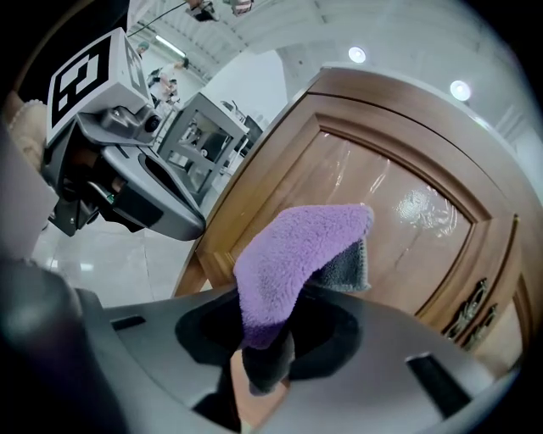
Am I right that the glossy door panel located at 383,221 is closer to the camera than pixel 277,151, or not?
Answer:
Yes.
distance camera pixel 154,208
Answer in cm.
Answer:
It's roughly 7.0 centimeters from the lens.
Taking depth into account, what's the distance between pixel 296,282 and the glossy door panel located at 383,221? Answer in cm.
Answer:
I get 7.8 centimeters.
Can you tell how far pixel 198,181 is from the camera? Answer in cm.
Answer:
It's 102.1 centimeters away.
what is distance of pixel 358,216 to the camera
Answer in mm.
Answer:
Looks like 64 millimeters.
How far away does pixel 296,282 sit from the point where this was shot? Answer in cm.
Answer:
Its depth is about 6.0 centimeters.
